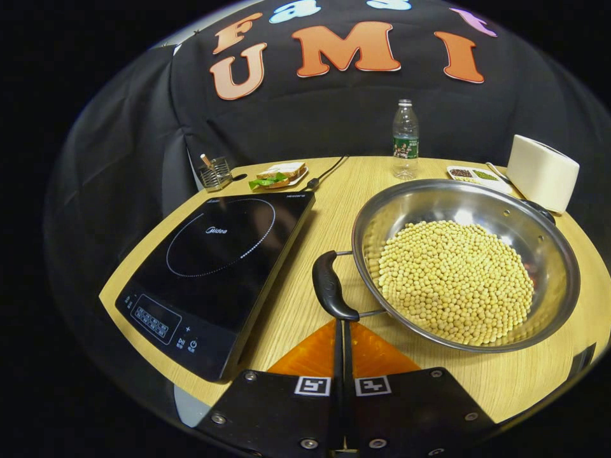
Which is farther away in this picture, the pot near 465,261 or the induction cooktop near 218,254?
The induction cooktop

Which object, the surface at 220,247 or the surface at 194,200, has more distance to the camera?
The surface at 194,200

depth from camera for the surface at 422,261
21.1 centimeters

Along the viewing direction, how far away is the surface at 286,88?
57.0 centimeters

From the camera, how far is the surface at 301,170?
53.8 centimeters

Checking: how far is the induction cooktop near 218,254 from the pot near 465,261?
31.3 centimeters

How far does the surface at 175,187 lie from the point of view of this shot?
78.4 centimeters

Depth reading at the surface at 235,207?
35.6 centimeters

